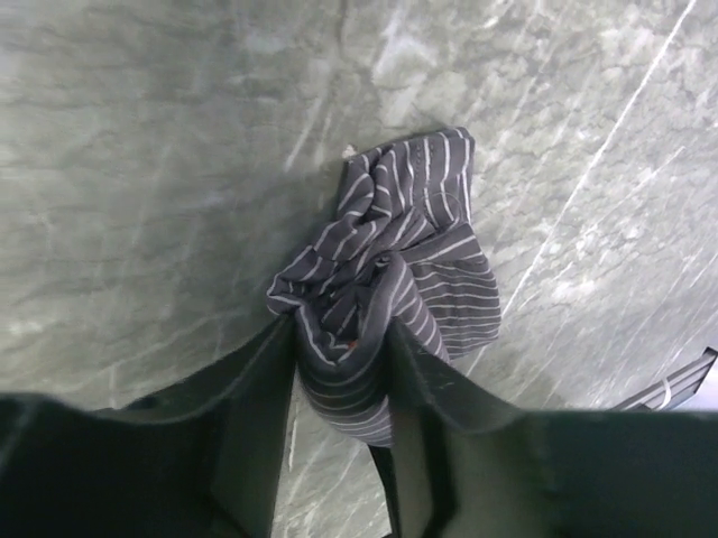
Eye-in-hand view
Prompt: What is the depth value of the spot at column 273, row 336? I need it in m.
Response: Approximately 0.117 m

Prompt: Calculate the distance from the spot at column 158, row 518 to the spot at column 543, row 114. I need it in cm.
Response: Approximately 19.6 cm

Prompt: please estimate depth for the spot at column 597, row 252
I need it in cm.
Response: Approximately 27.4 cm

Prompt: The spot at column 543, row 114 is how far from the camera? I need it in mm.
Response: Approximately 188 mm

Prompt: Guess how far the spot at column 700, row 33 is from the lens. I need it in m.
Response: Approximately 0.225 m

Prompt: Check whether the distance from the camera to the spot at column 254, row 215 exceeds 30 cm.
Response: No

